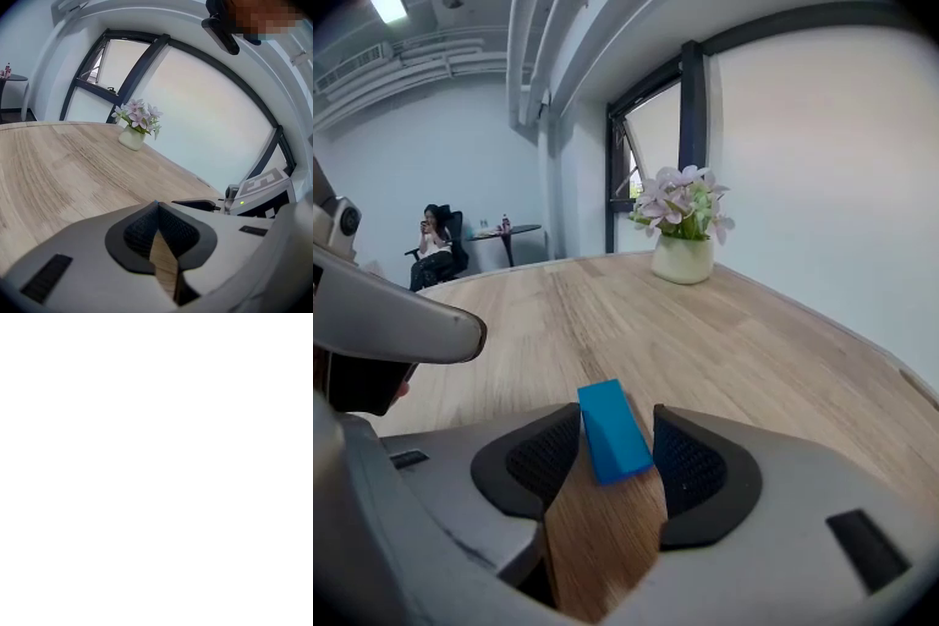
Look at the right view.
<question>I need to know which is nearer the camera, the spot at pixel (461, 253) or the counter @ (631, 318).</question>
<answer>The counter @ (631, 318)</answer>
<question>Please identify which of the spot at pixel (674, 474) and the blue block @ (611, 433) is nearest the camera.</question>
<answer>The spot at pixel (674, 474)</answer>
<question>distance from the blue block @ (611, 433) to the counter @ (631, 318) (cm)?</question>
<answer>14.0 centimeters</answer>
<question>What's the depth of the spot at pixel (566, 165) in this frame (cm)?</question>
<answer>136.3 centimeters</answer>
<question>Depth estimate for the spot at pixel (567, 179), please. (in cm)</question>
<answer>141.1 centimeters</answer>
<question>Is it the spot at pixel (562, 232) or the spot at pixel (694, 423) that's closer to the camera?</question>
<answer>The spot at pixel (694, 423)</answer>
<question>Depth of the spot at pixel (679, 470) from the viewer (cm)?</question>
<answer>6.6 centimeters</answer>
